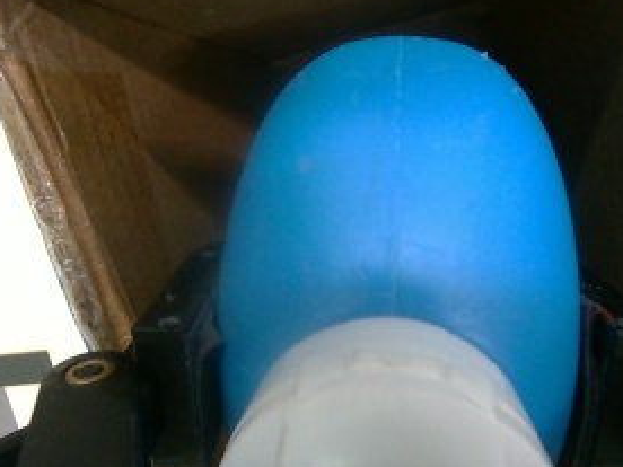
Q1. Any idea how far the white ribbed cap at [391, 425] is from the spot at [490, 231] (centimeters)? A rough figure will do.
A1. 3 centimeters.

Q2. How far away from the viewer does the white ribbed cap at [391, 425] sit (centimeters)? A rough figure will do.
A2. 5 centimeters.

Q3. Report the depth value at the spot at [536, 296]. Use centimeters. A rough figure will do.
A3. 7 centimeters.

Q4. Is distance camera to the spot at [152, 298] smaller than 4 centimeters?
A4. No.

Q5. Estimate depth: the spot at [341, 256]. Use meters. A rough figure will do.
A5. 0.07 meters.

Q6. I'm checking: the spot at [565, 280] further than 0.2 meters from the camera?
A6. No.

